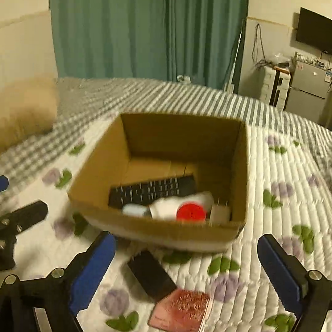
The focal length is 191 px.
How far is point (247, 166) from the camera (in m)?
0.220
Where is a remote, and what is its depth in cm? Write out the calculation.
Position in the image: (154, 189)
Opposite edges: (108, 200), (195, 185)
Span in the image = √((195 - 108)² + (200 - 185)²) = 88 px
Actual span ≈ 15.4 cm
Distance from the camera = focal length × actual span / span in the image = 191 × 15.4 / 88 = 33.4 cm
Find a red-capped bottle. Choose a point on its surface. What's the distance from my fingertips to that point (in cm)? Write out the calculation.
Where the fingertips would meet: pixel (188, 233), depth ≈ 12.9 cm
Red-capped bottle: pixel (187, 210), depth ≈ 23.0 cm
Ahead = object depth - fingertip depth = 23.0 - 12.9 = 10.1 cm
Right of the fingertips ≈ 0.0 cm
Down from the fingertips ≈ -0.1 cm
Total distance = √(ahead² + right² + down²) = √(10.1² + 0.0² + (-0.1)²) = 10.1 cm
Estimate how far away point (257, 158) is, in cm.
37.8
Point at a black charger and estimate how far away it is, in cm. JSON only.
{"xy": [152, 276], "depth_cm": 21.7}
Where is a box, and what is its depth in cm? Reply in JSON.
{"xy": [156, 230], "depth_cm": 20.9}
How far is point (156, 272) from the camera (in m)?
0.222
